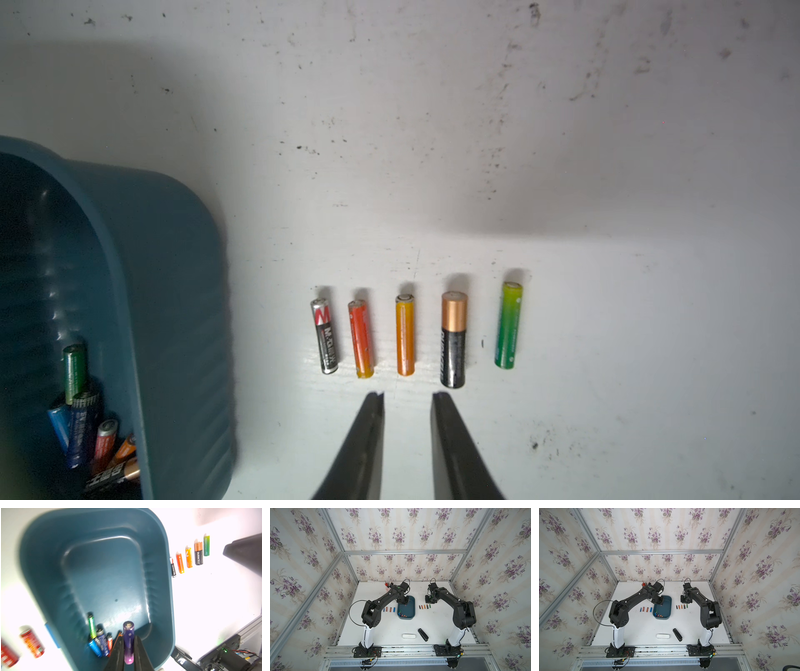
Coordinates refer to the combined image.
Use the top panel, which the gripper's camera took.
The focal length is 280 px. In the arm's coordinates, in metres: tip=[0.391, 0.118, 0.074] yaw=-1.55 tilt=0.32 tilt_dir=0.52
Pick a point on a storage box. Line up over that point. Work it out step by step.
Storage box: at (165, 281)
Going straight down, the gripper lands at: (419, 321)
Error right in the picture ≈ -0.113 m
Error up in the picture ≈ 0.029 m
Picture right, in the arm's axes = (cos(yaw), sin(yaw)) = (cos(-1.55), sin(-1.55)) = (0.021, -1.000)
Picture up, in the arm's axes = (-sin(yaw), cos(yaw)) = (1.000, 0.021)
Move = error right × picture right + error up × picture up = -0.113 × (0.021, -1.000) + 0.029 × (1.000, 0.021) = (0.027, 0.114) m
Target = tip + move = (0.391, 0.118) + (0.027, 0.114) = (0.418, 0.232) m
Length of the move = √(0.027² + 0.114²) = 0.117 m
Already lined up (within 0.02 m)? 0.117 ≥ 0.02, so no
